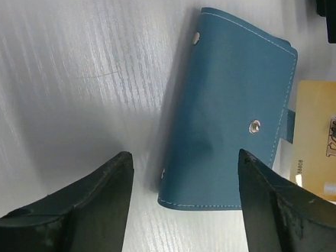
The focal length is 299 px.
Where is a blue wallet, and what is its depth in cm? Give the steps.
Location: (232, 105)
Opposite edges: (210, 210), (249, 23)
Apparent span = sqrt((249 - 210)^2 + (210 - 23)^2) = 191 px
True span: about 10.7 cm
Distance from the camera = focal length * true span / apparent span = 299 * 10.7 / 191 = 16.8 cm
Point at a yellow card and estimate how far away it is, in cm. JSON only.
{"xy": [321, 116], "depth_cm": 18.8}
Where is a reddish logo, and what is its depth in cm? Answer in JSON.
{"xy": [335, 148], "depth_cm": 18.9}
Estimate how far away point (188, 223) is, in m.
0.188
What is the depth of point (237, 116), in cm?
16.7
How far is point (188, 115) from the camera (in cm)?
15.4
